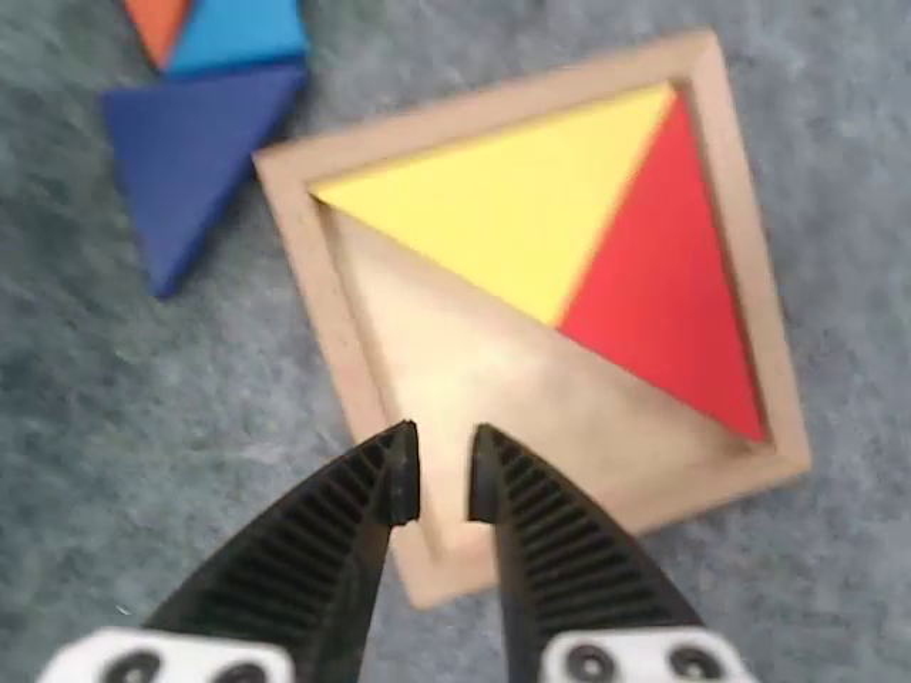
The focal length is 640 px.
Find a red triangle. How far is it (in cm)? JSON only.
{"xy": [662, 285], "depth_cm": 17.1}
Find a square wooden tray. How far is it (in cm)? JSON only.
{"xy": [484, 114], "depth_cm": 15.9}
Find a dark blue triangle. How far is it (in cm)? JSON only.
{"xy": [192, 157], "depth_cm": 15.0}
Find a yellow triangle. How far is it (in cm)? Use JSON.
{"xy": [527, 199], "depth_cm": 16.2}
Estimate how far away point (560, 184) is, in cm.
16.3
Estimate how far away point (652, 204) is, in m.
0.168
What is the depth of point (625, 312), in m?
0.171
